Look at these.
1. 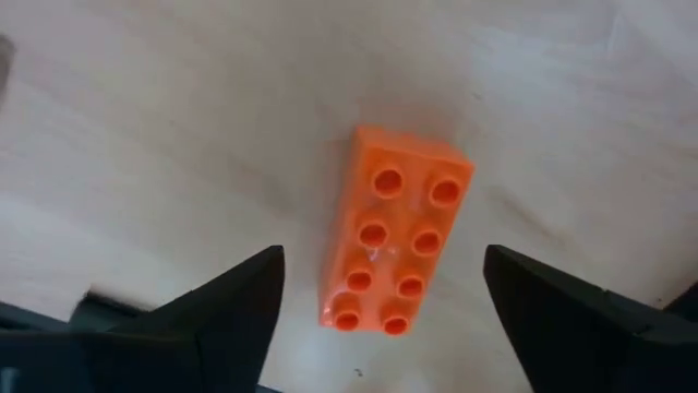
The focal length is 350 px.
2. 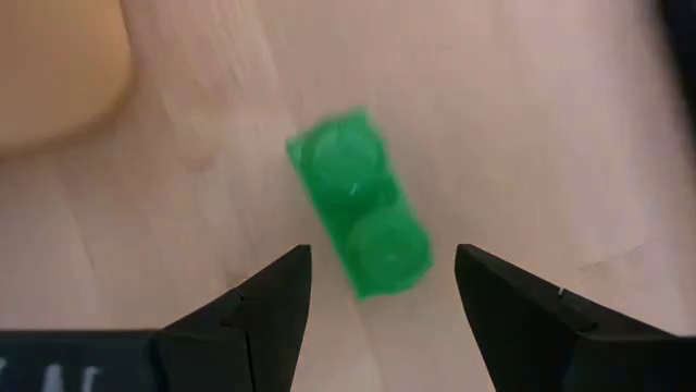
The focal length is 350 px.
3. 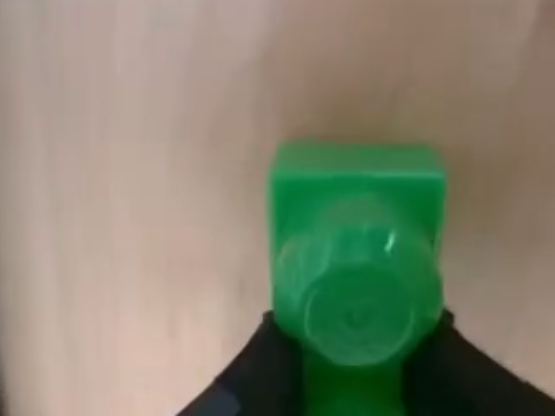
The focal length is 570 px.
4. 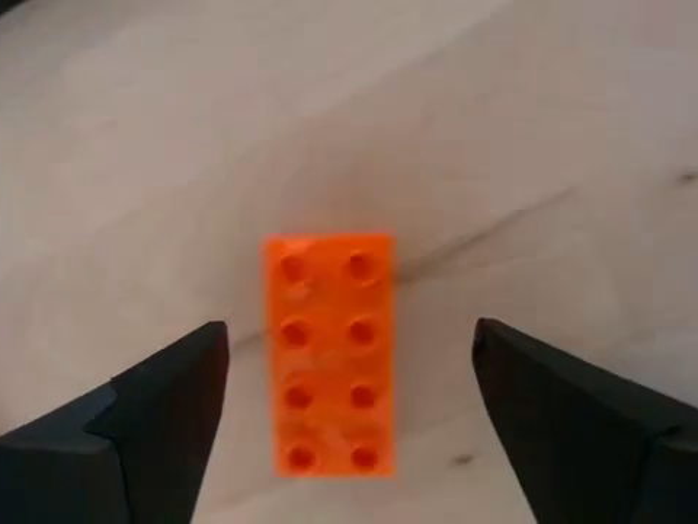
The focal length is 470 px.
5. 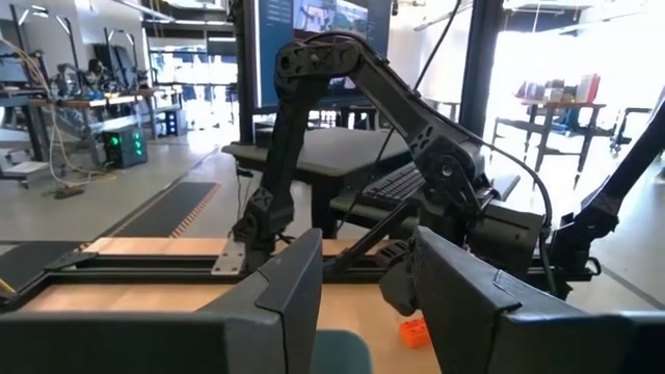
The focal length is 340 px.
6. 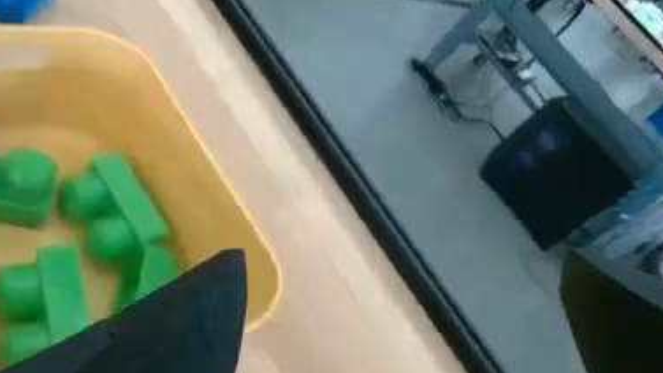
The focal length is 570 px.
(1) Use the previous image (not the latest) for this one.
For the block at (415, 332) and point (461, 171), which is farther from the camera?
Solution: It would be the block at (415, 332).
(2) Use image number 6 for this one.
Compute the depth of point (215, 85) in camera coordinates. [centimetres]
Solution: Maybe 49.5 cm.
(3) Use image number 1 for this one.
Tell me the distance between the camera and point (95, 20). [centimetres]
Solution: I'd say 9.1 cm.
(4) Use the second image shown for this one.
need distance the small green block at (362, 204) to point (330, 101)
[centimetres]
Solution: About 4.1 cm, straight-line.
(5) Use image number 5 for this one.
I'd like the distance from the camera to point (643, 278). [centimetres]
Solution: The depth is 237.3 cm.
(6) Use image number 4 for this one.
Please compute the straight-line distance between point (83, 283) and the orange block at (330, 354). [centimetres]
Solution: They're about 8.4 cm apart.
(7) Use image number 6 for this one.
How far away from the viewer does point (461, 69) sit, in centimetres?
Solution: Its depth is about 308.7 cm.
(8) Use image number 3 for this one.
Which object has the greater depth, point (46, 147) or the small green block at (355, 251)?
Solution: Point (46, 147), it's more distant.
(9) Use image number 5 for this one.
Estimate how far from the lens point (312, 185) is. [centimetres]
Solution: About 89.1 cm from the camera.
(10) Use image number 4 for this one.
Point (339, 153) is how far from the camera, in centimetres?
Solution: 13.6 cm, roughly.
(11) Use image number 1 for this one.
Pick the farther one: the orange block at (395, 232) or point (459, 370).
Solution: I think point (459, 370).
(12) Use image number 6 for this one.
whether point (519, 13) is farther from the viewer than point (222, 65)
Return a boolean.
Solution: True
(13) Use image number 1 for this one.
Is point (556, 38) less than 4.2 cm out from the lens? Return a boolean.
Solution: False
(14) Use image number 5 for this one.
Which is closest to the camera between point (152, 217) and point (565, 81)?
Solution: I'd say point (152, 217).
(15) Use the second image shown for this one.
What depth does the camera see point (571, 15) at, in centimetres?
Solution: I'd say 13.5 cm.
